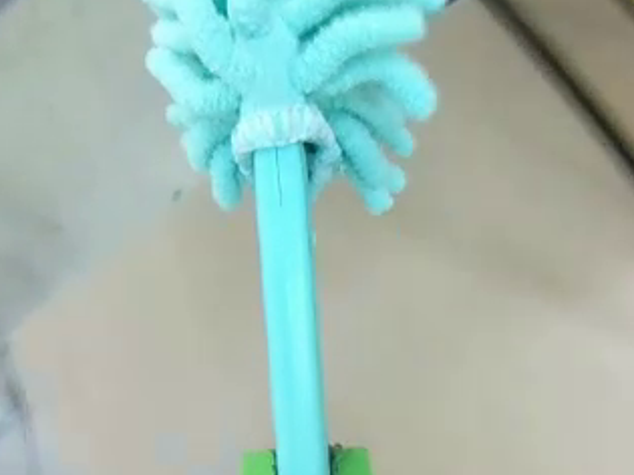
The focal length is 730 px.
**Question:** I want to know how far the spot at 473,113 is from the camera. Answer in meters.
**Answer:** The spot at 473,113 sits about 0.422 m away.

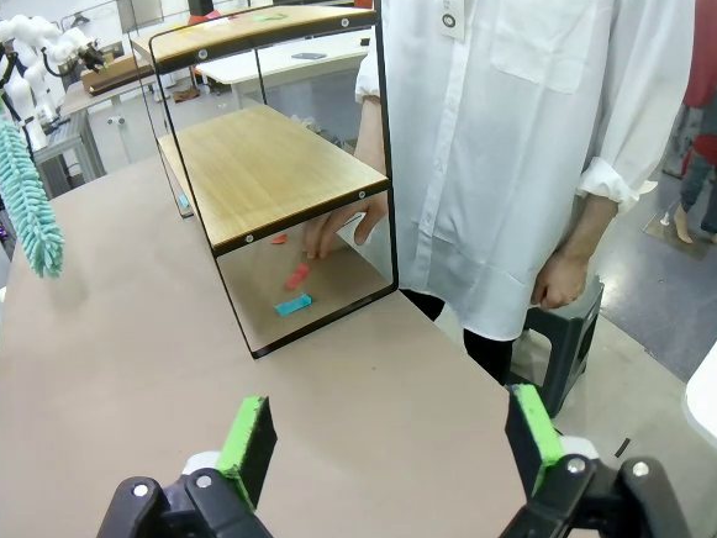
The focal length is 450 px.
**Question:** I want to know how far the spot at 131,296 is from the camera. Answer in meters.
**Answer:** The spot at 131,296 sits about 0.617 m away.

